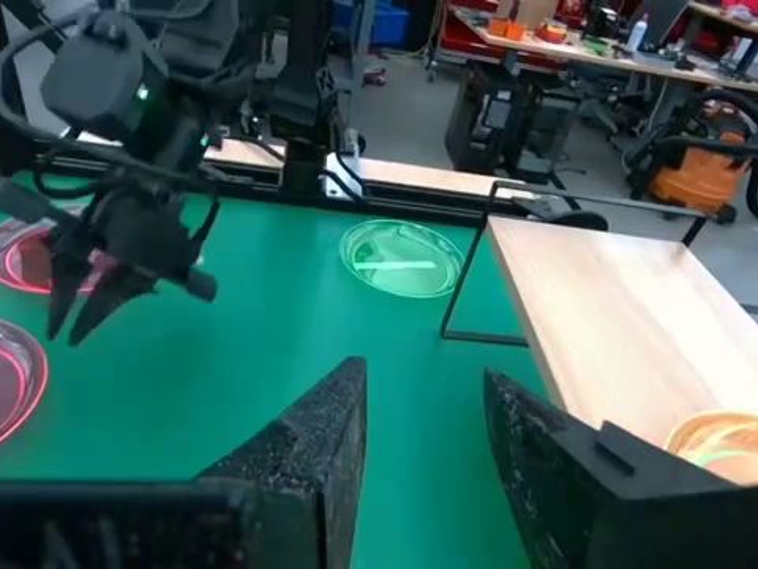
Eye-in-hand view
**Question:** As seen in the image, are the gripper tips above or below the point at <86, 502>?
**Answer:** above

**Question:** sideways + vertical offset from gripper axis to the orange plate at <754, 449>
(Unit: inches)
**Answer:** 8.0 inches right and 5.1 inches down

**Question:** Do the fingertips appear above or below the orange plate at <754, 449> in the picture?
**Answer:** above

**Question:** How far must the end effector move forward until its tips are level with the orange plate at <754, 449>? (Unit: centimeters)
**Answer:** 13.8 centimeters

